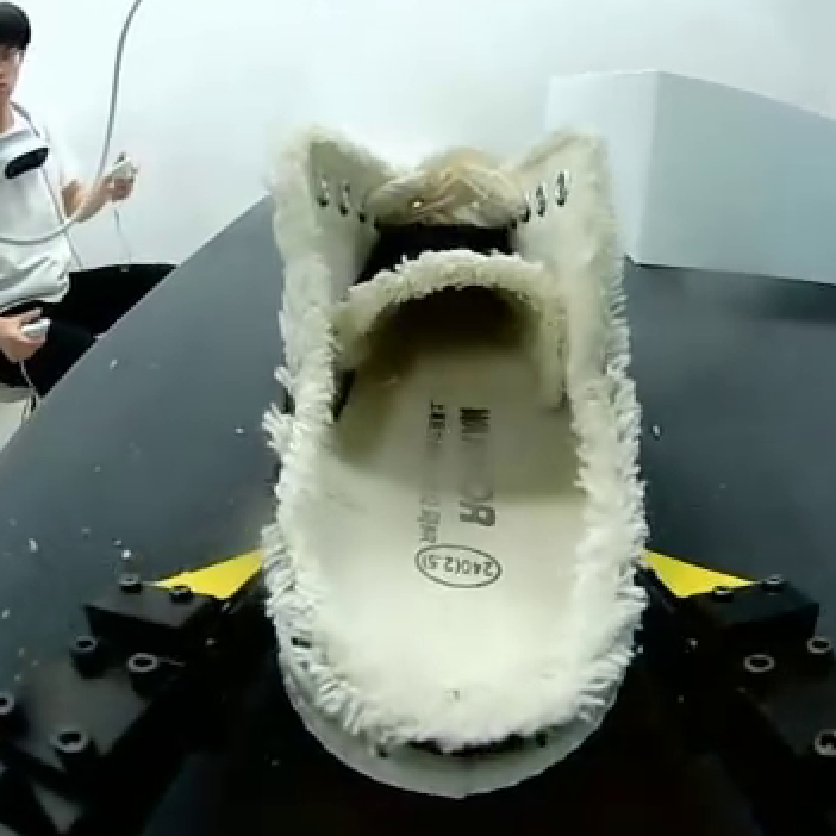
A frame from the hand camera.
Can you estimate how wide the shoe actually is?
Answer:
About 6.5 centimeters across.
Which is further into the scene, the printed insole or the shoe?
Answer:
The shoe is farther.
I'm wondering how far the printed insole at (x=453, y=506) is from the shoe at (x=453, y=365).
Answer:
6.1 centimeters or so.
